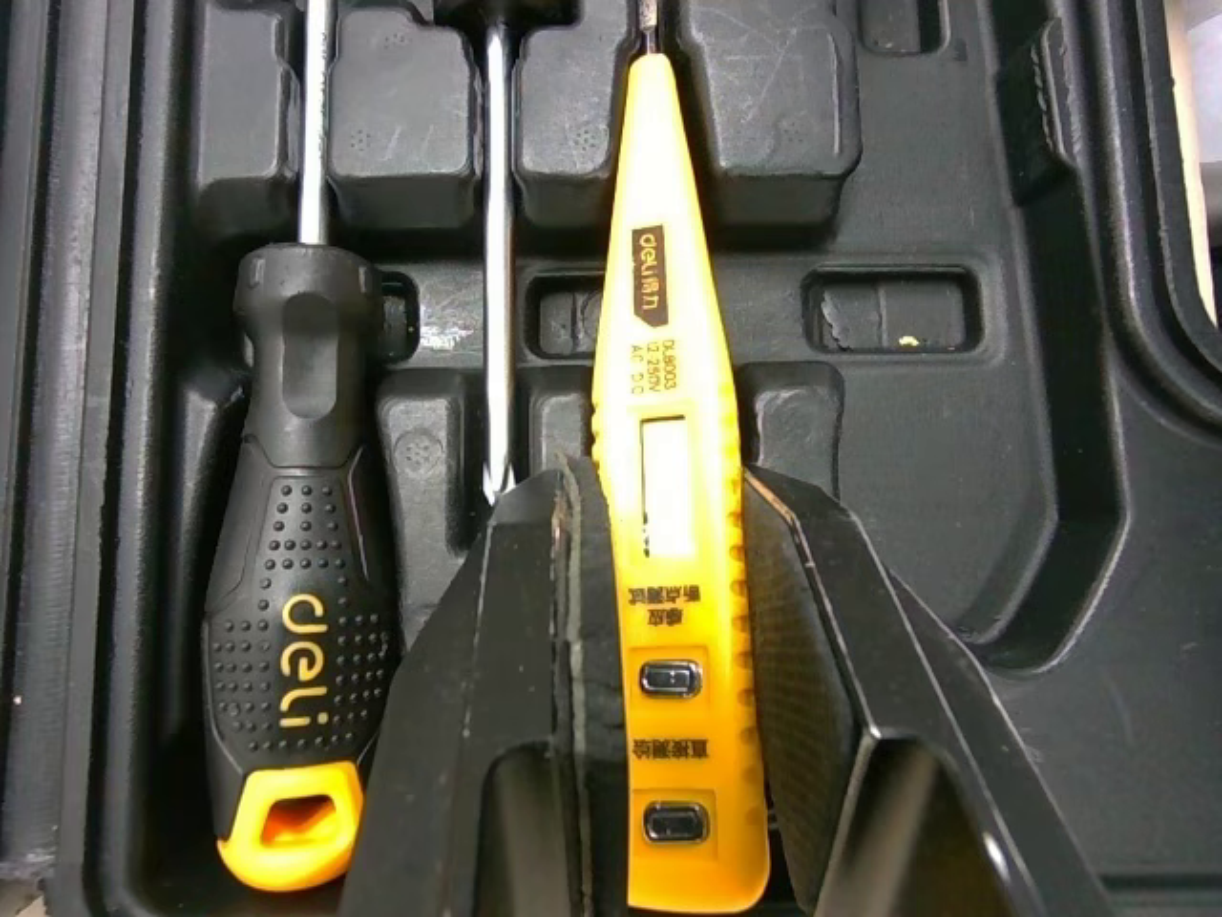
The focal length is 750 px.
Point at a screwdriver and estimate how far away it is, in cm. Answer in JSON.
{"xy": [669, 459], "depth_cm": 9.3}
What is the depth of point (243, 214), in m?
0.110
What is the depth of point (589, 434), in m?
0.106
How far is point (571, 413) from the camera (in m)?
0.106
